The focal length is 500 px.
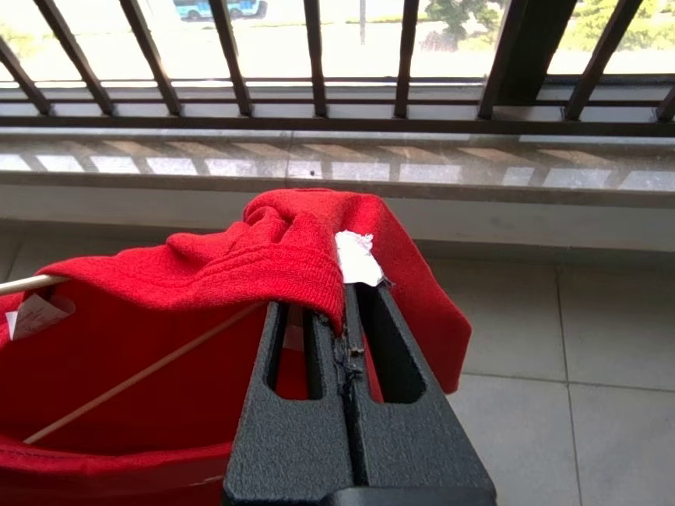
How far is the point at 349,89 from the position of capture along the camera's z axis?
86.7 cm

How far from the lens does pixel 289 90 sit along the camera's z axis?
0.886 meters

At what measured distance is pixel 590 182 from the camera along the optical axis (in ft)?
2.825

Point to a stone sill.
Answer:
(281,162)

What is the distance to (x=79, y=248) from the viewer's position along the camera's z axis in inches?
47.11
